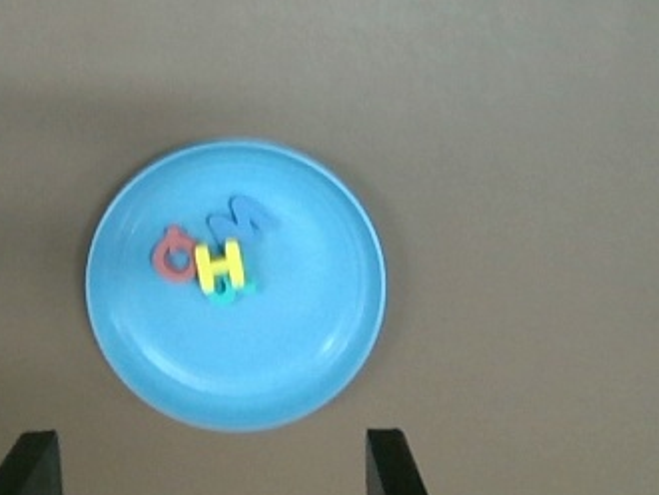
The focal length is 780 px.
Q: In this picture, how far from the camera is the blue plate at column 236, row 282 in inches? A rough figure will do.
A: 20
Q: farther from camera: point column 618, row 286 or point column 412, row 474?
A: point column 618, row 286
Q: Depth estimate for point column 346, row 466, please. [inches] A rough figure will do.
A: 22
Q: Determine whether point column 262, row 126 is positioned farther from the camera than point column 642, row 406. Reply YES or NO.
A: NO
Q: From the camera, how far is point column 26, row 316 in inches? A rough figure will do.
A: 20
Q: distance the blue plate at column 236, row 282 and point column 642, row 406
[inches] A rough figure will do.
A: 12
Q: Give the depth of point column 602, row 358 relative to the camera. [inches] A rough figure will do.
A: 22
